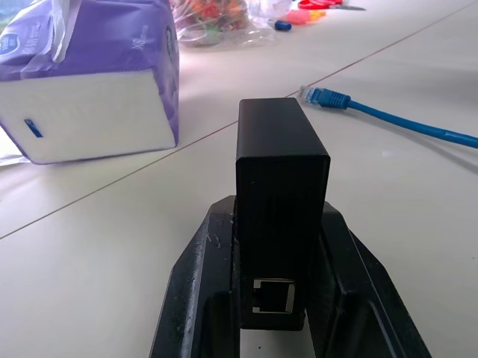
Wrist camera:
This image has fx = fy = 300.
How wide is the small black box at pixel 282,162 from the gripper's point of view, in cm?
About 1.9 centimeters, judging by the image.
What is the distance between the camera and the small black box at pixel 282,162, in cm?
It's roughly 6.1 centimeters from the lens.
